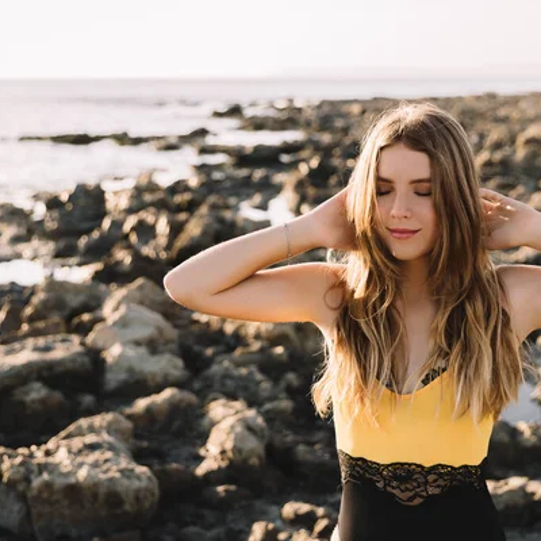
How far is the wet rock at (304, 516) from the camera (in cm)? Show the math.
Edge pixels: (281, 506), (332, 519)
Physical span ≈ 33.5 cm
Span in the image = √((332 - 281)² + (519 - 506)²) = 53 px
Focal length ≈ 740 px
Distance from the camera = focal length × physical span / span in the image = 740 × 33.5 / 53 = 467.7 cm
